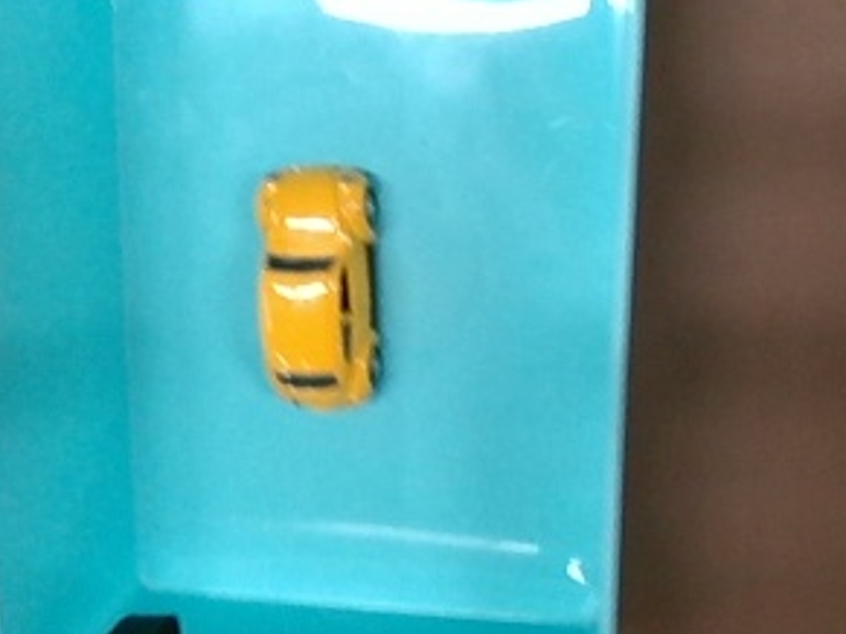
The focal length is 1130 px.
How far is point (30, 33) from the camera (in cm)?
43.3
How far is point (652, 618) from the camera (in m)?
0.514
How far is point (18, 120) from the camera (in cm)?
42.8
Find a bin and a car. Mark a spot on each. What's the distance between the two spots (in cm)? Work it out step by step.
Bin: at (42, 283), depth ~ 44.7 cm
Car: at (315, 289), depth ~ 46.3 cm
Offset in the image plane ~ 10.6 cm
Depth offset = 46.3 - 44.7 = 1.6 cm
Total distance = sqrt(offset in the image plane**2 + depth offset**2) = sqrt(10.6**2 + 1.6**2) = 10.7 cm
